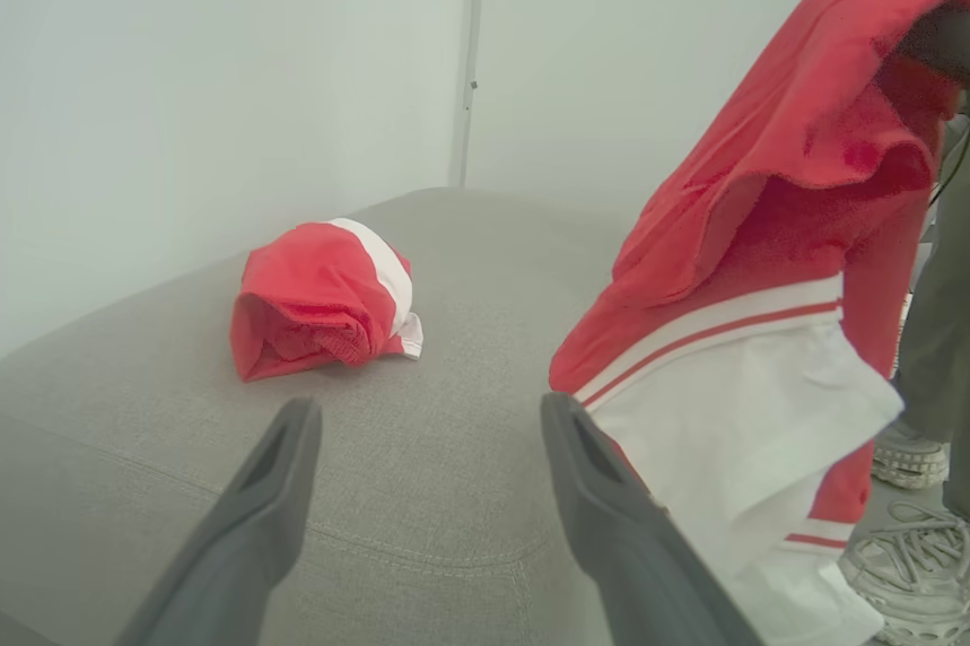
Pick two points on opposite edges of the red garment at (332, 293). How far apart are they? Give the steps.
True size ≈ 14.6 cm
Opposite edges: (232, 308), (410, 283)
Apparent size = sqrt((410 - 232)^2 + (308 - 283)^2) = 180 px
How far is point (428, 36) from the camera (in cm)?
137.8
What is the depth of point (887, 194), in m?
0.195
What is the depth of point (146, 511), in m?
0.373
